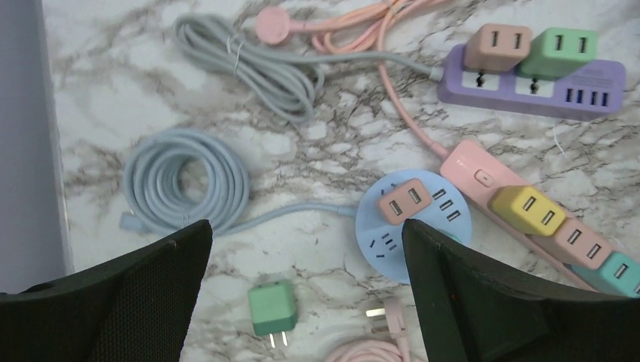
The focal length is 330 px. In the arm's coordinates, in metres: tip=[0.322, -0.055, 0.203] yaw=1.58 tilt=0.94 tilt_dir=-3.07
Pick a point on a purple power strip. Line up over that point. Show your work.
Purple power strip: pixel (583, 97)
Spot straight below the gripper: (327, 214)
Offset right in the image ~ 0.237 m
Offset up in the image ~ 0.109 m
Image right, in the arm's axes = (cos(yaw), sin(yaw)) = (cos(1.58), sin(1.58)) = (-0.009, 1.000)
Image up, in the arm's axes = (-sin(yaw), cos(yaw)) = (-1.000, -0.009)
Move = offset right * image right + offset up * image up = 0.237 * (-0.009, 1.000) + 0.109 * (-1.000, -0.009) = (-0.111, 0.236) m
New position = tip + move = (0.322, -0.055) + (-0.111, 0.236) = (0.211, 0.181) m
Length of the move = sqrt((-0.111)**2 + 0.236**2) = 0.261 m
Lined up already (within 0.02 m)? 0.261 >= 0.02, so no
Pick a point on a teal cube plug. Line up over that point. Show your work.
Teal cube plug: pixel (563, 47)
Spot straight below the gripper: (327, 214)
Offset right in the image ~ 0.191 m
Offset up in the image ~ 0.134 m
Image right, in the arm's axes = (cos(yaw), sin(yaw)) = (cos(1.58), sin(1.58)) = (-0.009, 1.000)
Image up, in the arm's axes = (-sin(yaw), cos(yaw)) = (-1.000, -0.009)
Move = offset right * image right + offset up * image up = 0.191 * (-0.009, 1.000) + 0.134 * (-1.000, -0.009) = (-0.136, 0.190) m
New position = tip + move = (0.322, -0.055) + (-0.136, 0.190) = (0.186, 0.135) m
Length of the move = sqrt((-0.136)**2 + 0.190**2) = 0.234 m
Lined up already (within 0.02 m)? 0.234 >= 0.02, so no
